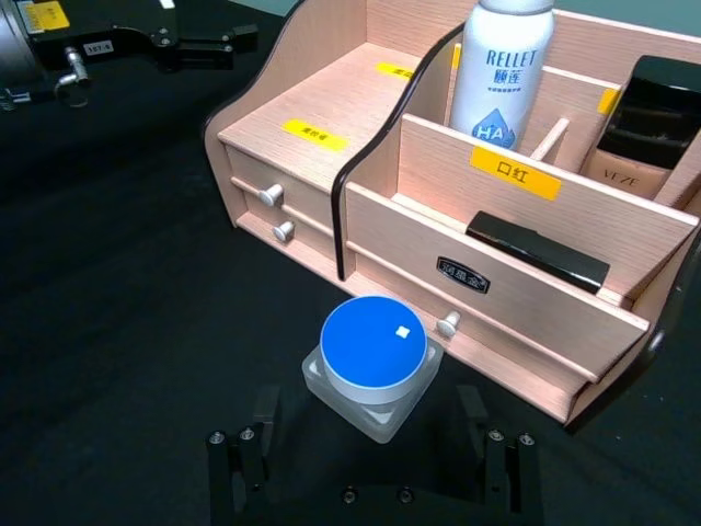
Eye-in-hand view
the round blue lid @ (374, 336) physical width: 52 mm
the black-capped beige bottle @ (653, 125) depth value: 204 mm
